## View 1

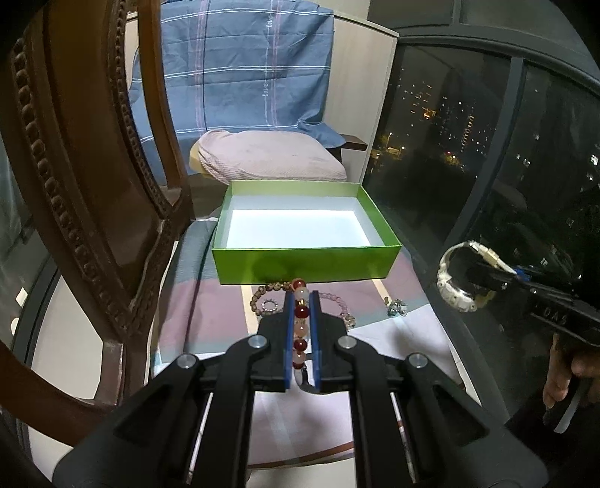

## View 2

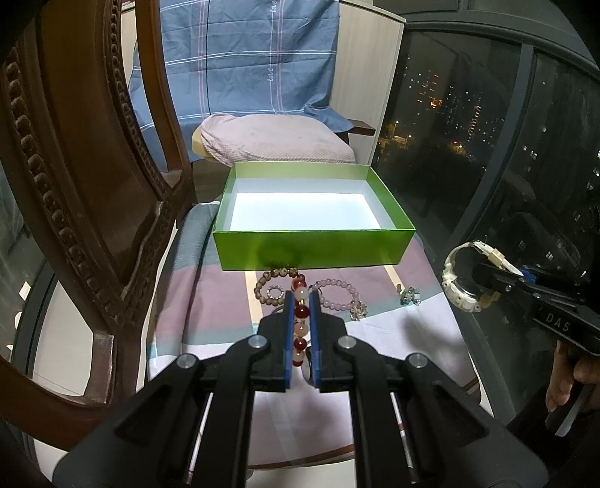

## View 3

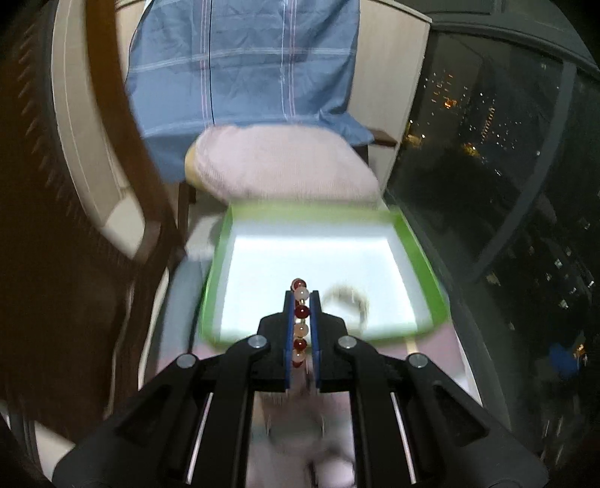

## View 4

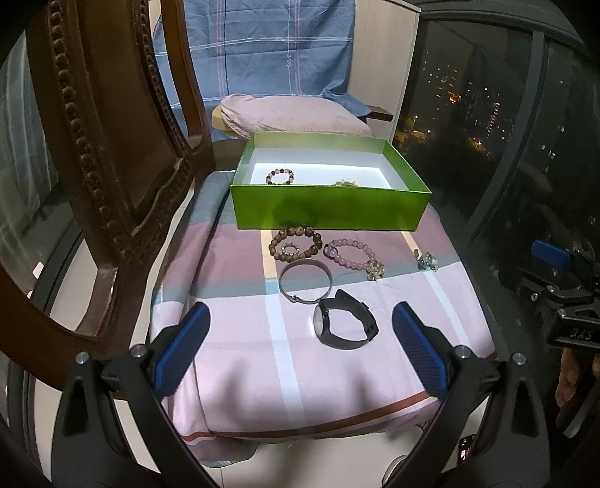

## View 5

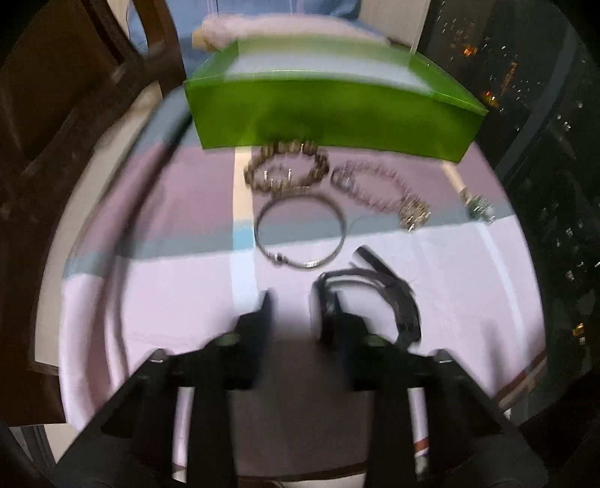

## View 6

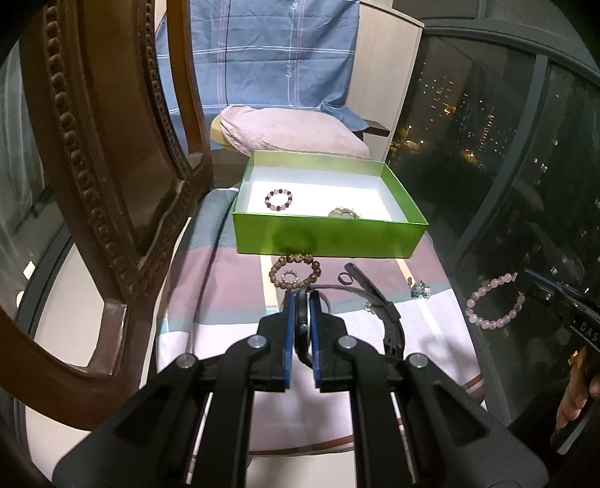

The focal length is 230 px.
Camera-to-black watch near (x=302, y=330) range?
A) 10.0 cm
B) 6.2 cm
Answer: A
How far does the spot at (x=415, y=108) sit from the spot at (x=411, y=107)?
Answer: 2.9 cm
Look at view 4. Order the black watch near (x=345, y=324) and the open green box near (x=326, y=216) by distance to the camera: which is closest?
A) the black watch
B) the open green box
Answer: A
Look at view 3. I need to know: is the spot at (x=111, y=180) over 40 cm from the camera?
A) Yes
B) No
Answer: A
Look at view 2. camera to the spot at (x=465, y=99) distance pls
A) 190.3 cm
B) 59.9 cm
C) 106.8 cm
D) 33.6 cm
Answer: B
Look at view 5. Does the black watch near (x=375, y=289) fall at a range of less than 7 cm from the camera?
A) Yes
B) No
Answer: B
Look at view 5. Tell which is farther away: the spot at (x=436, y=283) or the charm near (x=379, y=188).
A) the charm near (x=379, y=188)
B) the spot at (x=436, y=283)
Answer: A
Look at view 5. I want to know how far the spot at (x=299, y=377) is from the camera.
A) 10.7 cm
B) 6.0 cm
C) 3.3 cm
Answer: A
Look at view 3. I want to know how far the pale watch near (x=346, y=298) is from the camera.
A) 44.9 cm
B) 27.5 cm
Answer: B
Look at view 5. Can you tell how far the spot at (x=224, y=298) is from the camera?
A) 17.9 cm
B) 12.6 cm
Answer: B
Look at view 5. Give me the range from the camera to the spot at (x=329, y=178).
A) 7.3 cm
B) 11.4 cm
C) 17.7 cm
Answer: C
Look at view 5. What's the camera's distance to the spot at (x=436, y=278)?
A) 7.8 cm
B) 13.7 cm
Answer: B
